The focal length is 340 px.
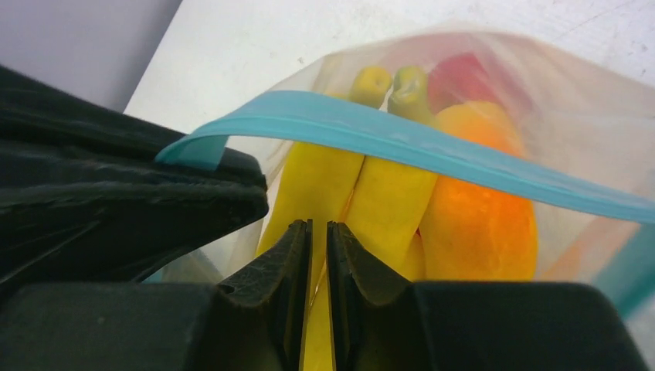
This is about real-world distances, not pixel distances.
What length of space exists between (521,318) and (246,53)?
1.355 feet

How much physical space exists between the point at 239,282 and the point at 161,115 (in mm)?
437

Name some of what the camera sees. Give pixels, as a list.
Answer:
- zipper (402,139)
- orange fruit (479,224)

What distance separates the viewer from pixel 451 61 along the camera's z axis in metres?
0.289

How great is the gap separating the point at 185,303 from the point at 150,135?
0.165ft

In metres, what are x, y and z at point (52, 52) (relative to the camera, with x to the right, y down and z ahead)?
(-0.328, -0.159, 0.397)

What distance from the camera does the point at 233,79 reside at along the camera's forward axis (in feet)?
1.304

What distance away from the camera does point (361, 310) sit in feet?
0.173

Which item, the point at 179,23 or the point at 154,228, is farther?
the point at 179,23

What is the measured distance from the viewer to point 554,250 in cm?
25.0

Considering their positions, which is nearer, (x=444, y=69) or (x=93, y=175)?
(x=93, y=175)

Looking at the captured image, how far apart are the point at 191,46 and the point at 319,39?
0.630 feet

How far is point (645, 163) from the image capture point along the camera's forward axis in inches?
9.00

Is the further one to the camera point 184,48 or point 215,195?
point 184,48

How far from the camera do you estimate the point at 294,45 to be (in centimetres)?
36.4

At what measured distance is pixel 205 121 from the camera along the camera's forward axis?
411 millimetres

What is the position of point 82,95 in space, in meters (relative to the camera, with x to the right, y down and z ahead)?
(-0.329, -0.121, 0.449)

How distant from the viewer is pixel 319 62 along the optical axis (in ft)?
1.129
